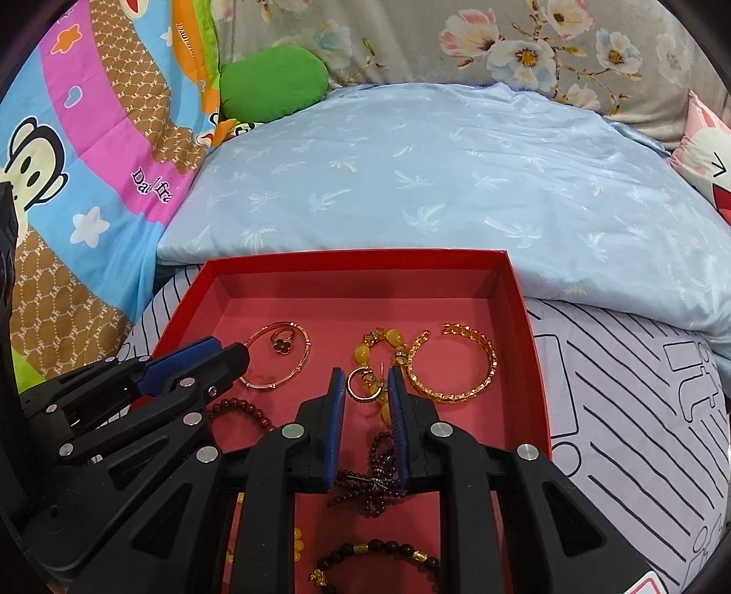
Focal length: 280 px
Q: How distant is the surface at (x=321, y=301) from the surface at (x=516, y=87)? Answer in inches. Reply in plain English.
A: About 35.4 inches apart.
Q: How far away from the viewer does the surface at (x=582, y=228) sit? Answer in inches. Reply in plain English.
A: 7.9 inches or so.
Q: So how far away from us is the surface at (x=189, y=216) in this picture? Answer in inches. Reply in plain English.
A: Depth: 12.0 inches.
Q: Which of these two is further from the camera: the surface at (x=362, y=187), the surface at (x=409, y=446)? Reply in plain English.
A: The surface at (x=362, y=187) is more distant.
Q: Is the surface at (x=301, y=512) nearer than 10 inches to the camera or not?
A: yes
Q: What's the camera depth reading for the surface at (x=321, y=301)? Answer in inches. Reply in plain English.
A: 9.0 inches or so.
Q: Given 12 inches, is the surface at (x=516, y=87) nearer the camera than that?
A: no
